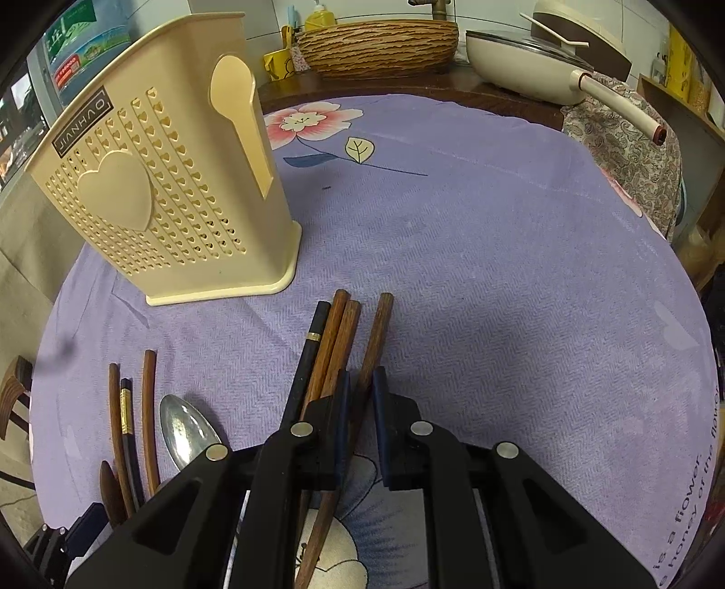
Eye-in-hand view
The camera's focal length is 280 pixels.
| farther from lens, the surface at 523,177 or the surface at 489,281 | the surface at 523,177 |
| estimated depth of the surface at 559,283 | 13cm |
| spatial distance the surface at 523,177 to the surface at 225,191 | 22cm |
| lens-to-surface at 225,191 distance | 10cm |
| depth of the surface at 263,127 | 12cm |
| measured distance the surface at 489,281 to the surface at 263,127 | 15cm |
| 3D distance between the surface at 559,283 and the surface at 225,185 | 18cm |
